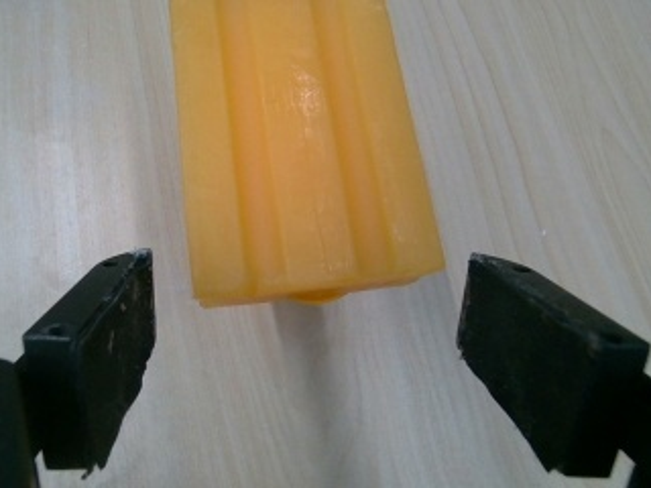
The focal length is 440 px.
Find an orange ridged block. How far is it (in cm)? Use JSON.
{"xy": [310, 218], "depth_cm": 12.5}
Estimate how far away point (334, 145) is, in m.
0.13
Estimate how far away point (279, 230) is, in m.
0.12
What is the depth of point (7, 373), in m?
0.06
